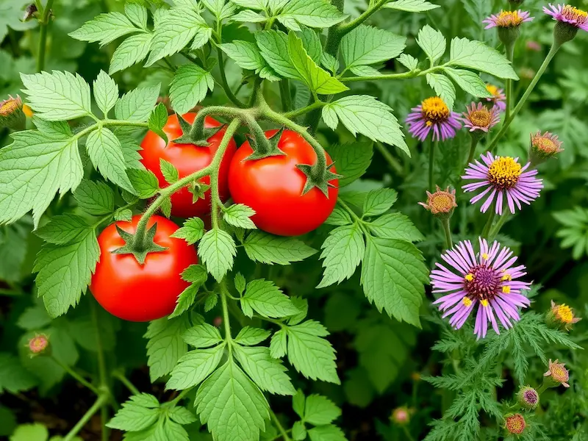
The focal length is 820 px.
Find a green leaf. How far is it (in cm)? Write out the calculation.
Position in the image: (65, 272)
Edge pixels: (45, 307), (90, 228)
Apparent size = √((90 − 45)² + (307 − 228)²) = 91 px
True size ≈ 5.6 cm
Distance from the camera = focal length × true size / apparent size = 820 × 5.6 / 91 = 50.5 cm
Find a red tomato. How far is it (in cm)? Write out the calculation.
Position in the image: (281, 187)
Edge pixels: (237, 149), (321, 223)
Apparent size = √((321 − 237)² + (223 − 149)²) = 112 px
True size ≈ 6.9 cm
Distance from the camera = focal length × true size / apparent size = 820 × 6.9 / 112 = 50.5 cm
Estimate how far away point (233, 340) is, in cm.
51.1
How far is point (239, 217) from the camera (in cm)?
48.9
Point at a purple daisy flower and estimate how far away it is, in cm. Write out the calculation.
Position in the image: (480, 286)
Edge pixels: (436, 264), (528, 306)
Apparent size = √((528 − 436)² + (306 − 264)²) = 101 px
True size ≈ 6.3 cm
Distance from the camera = focal length × true size / apparent size = 820 × 6.3 / 101 = 51.1 cm
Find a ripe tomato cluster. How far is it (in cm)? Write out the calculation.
Position in the image: (235, 184)
Edge pixels: (92, 292), (308, 144)
Apparent size = √((308 − 92)² + (292 − 144)²) = 262 px
True size ≈ 16.2 cm
Distance from the camera = focal length × true size / apparent size = 820 × 16.2 / 262 = 50.7 cm
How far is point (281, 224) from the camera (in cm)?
51.4
